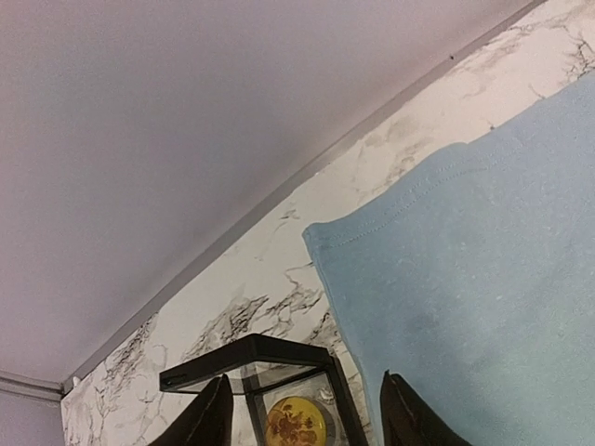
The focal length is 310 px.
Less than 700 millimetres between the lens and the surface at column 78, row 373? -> Yes.
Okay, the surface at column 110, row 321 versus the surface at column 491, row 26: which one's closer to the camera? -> The surface at column 491, row 26 is closest.
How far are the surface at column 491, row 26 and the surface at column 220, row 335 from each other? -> I'd say 372 millimetres.
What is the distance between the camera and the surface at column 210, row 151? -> Close to 230 millimetres.
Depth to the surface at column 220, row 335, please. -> The surface at column 220, row 335 sits about 233 millimetres away.
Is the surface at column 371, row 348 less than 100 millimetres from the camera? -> No.
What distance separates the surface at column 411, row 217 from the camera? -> The camera is 193 millimetres from the surface at column 411, row 217.
